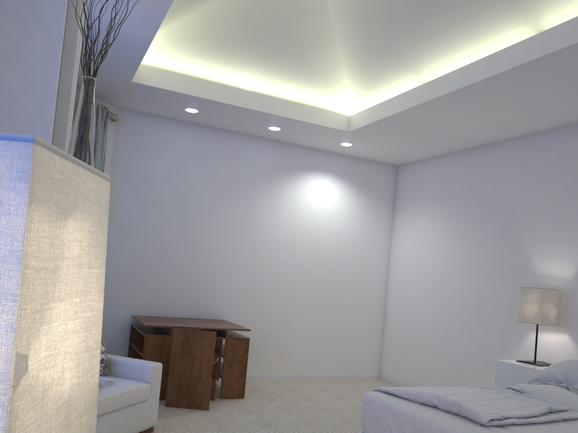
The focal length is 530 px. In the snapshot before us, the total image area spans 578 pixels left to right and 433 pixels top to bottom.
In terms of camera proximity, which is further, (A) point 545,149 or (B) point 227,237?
(B) point 227,237

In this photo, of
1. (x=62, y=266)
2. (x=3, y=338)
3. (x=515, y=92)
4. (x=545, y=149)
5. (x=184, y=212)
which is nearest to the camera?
(x=3, y=338)

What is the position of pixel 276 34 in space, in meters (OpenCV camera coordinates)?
(-0.10, -1.46, 4.36)

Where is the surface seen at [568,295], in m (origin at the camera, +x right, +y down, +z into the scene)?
(2.14, 0.61, 4.02)

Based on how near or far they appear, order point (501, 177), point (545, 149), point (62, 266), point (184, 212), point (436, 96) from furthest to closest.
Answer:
point (184, 212)
point (501, 177)
point (545, 149)
point (436, 96)
point (62, 266)

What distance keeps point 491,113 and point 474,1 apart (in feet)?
3.36

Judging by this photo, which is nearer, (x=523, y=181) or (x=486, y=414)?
(x=486, y=414)

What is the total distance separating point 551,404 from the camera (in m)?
2.66

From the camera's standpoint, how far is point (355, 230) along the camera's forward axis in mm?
5982

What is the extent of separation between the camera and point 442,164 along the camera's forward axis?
18.2 ft

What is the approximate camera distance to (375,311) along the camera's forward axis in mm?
6033

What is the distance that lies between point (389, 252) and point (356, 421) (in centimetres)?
247

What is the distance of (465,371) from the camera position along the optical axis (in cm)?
484

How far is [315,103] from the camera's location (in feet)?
16.5

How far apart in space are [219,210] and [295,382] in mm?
1945

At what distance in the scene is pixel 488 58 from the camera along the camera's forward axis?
138 inches

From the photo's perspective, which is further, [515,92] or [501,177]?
[501,177]

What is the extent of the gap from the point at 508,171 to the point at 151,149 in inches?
129

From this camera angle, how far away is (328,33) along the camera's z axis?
14.5 ft

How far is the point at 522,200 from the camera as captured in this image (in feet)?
14.9

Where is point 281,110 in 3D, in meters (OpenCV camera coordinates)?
(-0.07, -0.93, 4.75)

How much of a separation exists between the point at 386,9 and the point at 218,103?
1557mm

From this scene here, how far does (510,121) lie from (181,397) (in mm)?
3411
